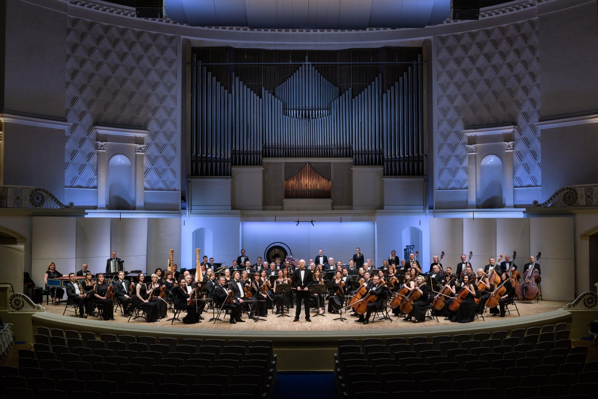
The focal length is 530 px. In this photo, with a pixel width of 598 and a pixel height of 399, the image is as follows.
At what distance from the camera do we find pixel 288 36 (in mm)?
18156

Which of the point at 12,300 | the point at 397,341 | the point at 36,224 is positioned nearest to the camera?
the point at 397,341

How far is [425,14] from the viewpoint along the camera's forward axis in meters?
17.1

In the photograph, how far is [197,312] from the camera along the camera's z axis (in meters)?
11.3

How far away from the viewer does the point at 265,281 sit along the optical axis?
11.9m

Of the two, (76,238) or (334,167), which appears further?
(334,167)

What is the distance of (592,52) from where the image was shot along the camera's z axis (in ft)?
48.4

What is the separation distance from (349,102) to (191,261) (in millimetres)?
7559

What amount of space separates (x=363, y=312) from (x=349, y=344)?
2868 mm

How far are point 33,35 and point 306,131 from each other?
8689mm

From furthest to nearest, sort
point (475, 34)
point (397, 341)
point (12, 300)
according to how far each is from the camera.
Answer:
point (475, 34) → point (12, 300) → point (397, 341)

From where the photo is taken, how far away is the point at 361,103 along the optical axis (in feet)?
59.3

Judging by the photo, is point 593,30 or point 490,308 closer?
point 490,308

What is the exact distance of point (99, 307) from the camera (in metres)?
12.1

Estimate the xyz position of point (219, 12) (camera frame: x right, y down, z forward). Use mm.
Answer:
(-2544, -5966, 16938)

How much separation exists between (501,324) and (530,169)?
23.7ft

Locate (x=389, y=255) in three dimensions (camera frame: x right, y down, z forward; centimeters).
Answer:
(303, 188, 1777)

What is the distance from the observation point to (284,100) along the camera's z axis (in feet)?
59.4

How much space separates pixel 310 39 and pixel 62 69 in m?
8.01

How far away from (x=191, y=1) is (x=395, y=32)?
22.2ft

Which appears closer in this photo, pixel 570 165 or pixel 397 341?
pixel 397 341

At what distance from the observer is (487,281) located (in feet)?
37.7

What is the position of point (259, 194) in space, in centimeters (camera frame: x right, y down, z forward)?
(-135, -18, 1802)
